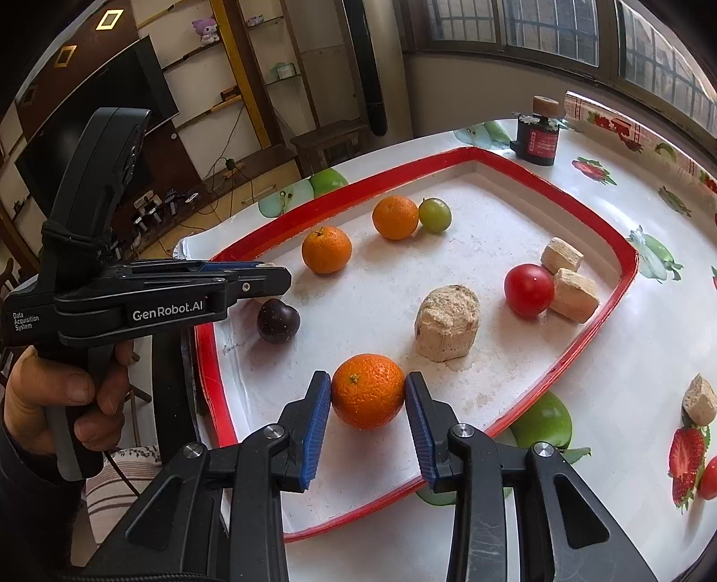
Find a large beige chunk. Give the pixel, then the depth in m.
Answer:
[447, 323], 0.130 m

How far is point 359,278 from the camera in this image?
0.636 feet

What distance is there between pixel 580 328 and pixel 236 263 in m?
0.236

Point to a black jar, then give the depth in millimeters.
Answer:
(538, 134), 239 millimeters

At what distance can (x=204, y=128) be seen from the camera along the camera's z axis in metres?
1.340

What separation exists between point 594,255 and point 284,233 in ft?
0.874

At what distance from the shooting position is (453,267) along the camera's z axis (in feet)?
0.609

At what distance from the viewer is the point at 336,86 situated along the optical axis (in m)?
1.450

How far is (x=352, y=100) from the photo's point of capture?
157.0 centimetres

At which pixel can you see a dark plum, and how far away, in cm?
(278,320), 15.7 cm

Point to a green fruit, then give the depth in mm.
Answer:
(435, 215), 197 mm

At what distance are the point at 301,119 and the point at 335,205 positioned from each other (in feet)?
6.153

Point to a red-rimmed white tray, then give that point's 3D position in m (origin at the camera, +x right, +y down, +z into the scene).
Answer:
[596,233], at (0.194, -0.063, 0.165)

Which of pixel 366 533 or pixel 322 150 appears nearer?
pixel 366 533

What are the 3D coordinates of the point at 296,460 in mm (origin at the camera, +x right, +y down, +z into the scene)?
(-20, 45, 70)

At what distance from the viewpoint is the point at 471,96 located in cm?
121.4

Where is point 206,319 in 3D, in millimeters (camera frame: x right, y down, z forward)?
(-69, 5, 106)

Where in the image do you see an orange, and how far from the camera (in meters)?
(369, 391), 0.113 meters

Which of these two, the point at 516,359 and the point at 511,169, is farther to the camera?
the point at 511,169

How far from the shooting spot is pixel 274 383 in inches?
6.18

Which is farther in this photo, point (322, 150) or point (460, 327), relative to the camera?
point (322, 150)

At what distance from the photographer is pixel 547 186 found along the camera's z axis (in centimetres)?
19.1

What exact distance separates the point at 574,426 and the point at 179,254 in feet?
1.099
